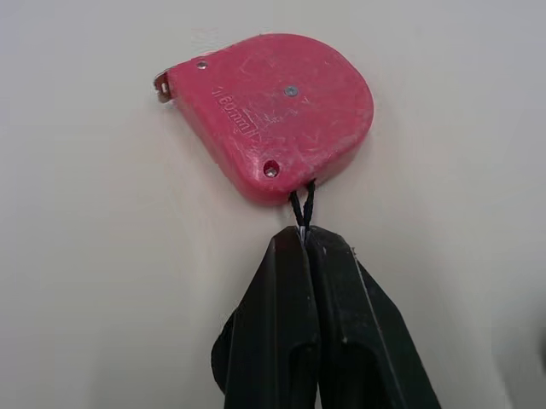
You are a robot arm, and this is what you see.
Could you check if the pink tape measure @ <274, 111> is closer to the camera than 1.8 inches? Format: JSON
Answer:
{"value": false}
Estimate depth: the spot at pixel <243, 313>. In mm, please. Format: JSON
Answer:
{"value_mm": 64}
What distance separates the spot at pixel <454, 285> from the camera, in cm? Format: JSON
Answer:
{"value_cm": 10}
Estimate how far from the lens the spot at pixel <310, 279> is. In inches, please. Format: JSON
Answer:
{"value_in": 3}
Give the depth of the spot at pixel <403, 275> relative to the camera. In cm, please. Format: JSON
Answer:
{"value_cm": 10}
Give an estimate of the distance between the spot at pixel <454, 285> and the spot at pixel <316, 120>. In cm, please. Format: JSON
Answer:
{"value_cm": 6}
